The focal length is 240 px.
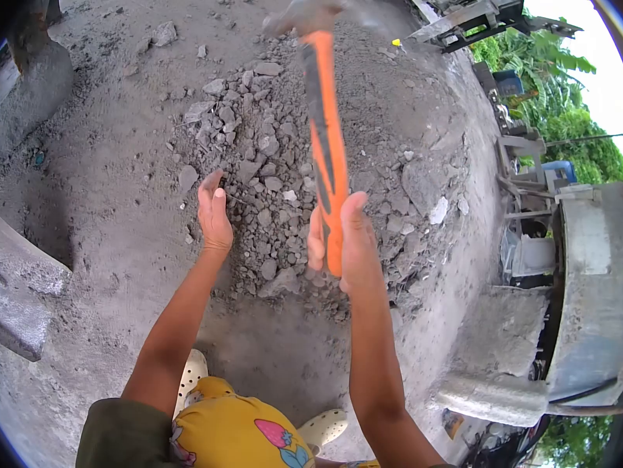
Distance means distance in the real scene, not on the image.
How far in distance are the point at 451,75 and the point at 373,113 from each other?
1.562m

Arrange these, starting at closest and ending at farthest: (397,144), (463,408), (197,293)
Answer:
(197,293)
(397,144)
(463,408)

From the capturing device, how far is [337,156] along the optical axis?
0.192 meters

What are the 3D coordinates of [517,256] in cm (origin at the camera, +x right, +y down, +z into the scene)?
(122.9, 12.9, 103.1)

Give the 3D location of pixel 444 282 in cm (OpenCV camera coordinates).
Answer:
(53.8, 19.3, 84.7)

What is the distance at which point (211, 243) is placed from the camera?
0.358 metres

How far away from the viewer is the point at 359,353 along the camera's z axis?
0.261 metres

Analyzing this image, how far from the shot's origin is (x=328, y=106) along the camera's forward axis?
0.569 ft

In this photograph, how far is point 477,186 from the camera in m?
1.143

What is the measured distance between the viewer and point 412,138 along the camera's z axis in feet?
1.610

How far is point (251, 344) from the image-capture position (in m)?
0.439

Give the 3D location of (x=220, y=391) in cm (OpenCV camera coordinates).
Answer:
(-10.1, 17.1, 20.7)

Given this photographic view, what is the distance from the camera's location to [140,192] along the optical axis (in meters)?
0.345

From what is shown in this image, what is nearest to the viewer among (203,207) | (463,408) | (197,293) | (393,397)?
(393,397)

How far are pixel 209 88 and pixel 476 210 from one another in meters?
1.293

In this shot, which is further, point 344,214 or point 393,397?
point 393,397

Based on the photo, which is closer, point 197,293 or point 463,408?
point 197,293

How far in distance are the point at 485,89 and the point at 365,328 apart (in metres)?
3.458

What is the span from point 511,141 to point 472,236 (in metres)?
1.758

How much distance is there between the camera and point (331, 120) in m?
0.178

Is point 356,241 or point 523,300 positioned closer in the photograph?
point 356,241

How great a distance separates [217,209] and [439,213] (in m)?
0.511

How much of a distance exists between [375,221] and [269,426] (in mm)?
454
